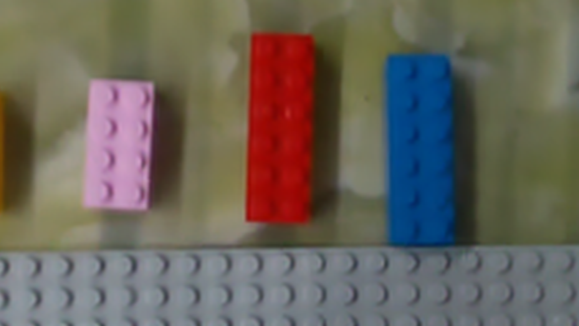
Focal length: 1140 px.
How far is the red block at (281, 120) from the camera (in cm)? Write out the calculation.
Physical span ≈ 4.5 cm
Opposite edges: (278, 222), (284, 35)
Span in the image = √((284 - 278)² + (222 - 35)²) = 187 px
Distance = focal length · physical span / span in the image = 1140 · 4.5 / 187 = 27.4 cm
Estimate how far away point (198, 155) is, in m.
0.28
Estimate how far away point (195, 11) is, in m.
0.29
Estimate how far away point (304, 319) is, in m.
0.28
